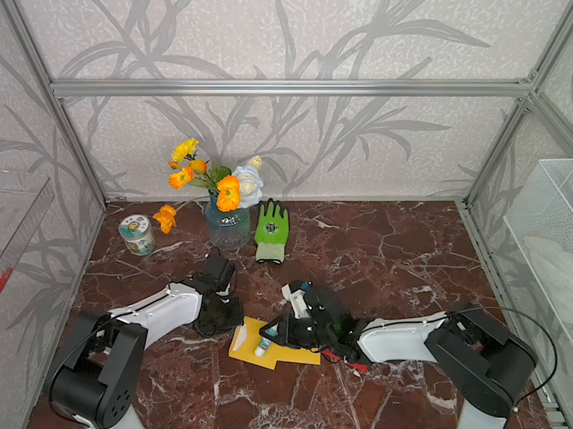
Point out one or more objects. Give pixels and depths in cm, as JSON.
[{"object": "green work glove", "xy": [271, 234], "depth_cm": 113.5}, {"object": "orange yellow artificial flowers", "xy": [241, 187], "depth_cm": 79.7}, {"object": "white cloth in basket", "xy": [569, 285], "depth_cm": 77.6}, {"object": "blue glass vase", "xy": [219, 222], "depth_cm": 102.9}, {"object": "small printed tin can", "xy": [137, 234], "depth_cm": 105.0}]
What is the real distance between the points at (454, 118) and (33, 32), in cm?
106.4
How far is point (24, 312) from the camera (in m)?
0.902
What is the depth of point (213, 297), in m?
0.710
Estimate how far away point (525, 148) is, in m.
1.024
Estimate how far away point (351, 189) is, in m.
1.250
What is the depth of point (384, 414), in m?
0.828
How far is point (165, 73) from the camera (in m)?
0.954
